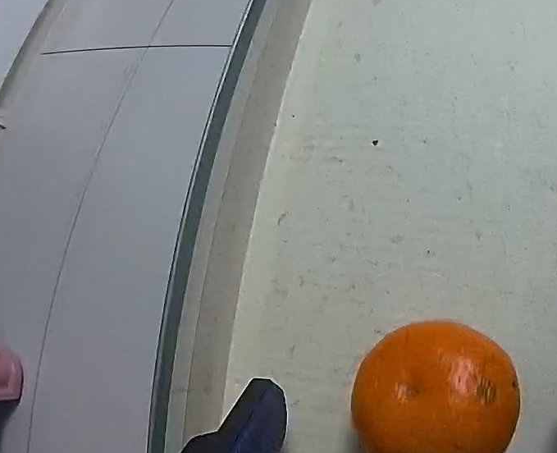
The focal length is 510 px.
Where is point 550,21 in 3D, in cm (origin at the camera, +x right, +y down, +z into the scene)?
(8.7, -7.2, 14.4)

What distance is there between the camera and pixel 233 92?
140mm

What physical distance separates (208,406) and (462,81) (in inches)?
4.91

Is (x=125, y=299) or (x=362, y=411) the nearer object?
(x=362, y=411)

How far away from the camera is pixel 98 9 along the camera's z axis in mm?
1205

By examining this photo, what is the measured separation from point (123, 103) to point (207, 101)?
22.5 cm

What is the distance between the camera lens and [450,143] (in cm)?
14.4

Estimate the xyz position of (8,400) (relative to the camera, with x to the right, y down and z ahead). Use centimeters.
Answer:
(-61.4, 34.8, 94.8)

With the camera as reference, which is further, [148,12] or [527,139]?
[148,12]

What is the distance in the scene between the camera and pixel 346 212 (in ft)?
0.49

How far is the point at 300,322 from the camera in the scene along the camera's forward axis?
146 millimetres

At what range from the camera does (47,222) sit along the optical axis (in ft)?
3.42

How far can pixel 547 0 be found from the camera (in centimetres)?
14.7

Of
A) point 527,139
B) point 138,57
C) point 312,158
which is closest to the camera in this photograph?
point 527,139

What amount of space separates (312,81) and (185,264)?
79mm

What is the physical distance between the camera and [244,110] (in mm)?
141

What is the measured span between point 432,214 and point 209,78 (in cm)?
88.6

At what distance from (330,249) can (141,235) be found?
81.6 centimetres

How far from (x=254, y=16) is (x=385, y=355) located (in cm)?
10.6

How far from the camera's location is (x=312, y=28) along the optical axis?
175 mm

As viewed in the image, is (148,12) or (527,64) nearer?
(527,64)

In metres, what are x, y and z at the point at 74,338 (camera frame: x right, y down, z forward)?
(-0.414, 0.206, 0.928)

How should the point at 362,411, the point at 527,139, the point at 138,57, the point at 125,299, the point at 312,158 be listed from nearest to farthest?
the point at 362,411
the point at 527,139
the point at 312,158
the point at 125,299
the point at 138,57
